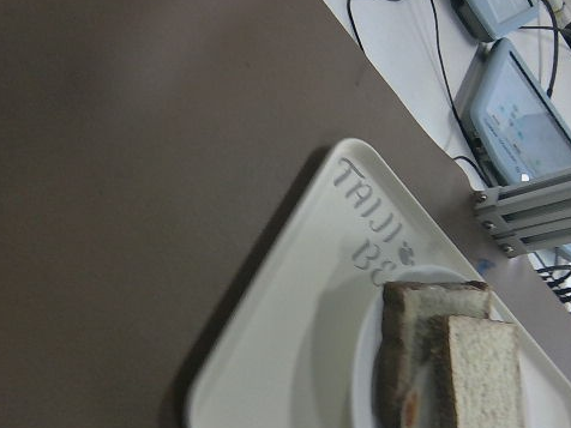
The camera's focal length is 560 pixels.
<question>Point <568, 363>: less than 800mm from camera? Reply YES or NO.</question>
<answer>YES</answer>
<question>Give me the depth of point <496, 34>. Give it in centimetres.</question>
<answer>Point <496, 34> sits about 82.7cm away.</answer>
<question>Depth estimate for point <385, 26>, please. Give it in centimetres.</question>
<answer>Its depth is about 69.9cm.</answer>
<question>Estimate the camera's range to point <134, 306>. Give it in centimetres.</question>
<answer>It's roughly 29.4cm from the lens.</answer>
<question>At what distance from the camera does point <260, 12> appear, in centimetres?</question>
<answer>Its depth is about 40.5cm.</answer>
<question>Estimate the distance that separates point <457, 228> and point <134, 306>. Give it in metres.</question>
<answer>About 0.314m apart.</answer>
